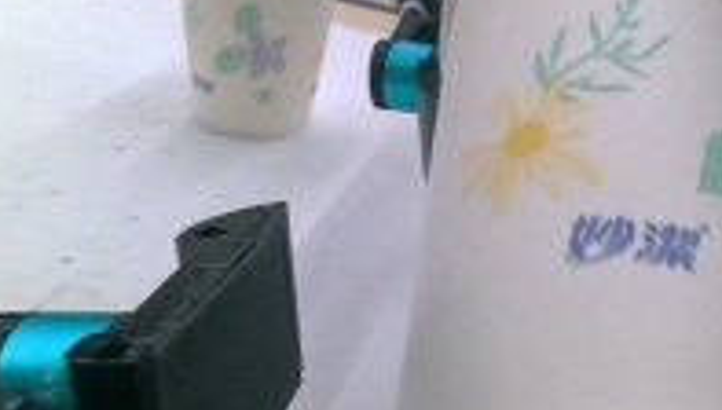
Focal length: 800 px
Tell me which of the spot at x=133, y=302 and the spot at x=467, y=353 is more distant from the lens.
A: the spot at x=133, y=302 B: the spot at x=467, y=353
A

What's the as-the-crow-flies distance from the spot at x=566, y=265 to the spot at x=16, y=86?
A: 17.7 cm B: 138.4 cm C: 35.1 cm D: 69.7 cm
C

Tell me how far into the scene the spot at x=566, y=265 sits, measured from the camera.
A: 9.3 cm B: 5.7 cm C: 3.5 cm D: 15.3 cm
A

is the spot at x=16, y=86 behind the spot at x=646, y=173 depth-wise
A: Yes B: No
A

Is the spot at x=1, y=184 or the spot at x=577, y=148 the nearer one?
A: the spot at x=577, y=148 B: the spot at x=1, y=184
A

